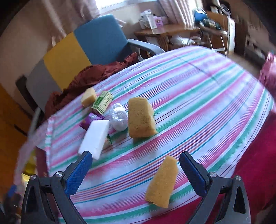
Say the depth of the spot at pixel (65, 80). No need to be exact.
around 77 cm
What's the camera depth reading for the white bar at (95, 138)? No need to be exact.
around 22 cm
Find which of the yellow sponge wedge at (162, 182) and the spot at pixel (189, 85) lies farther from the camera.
the spot at pixel (189, 85)
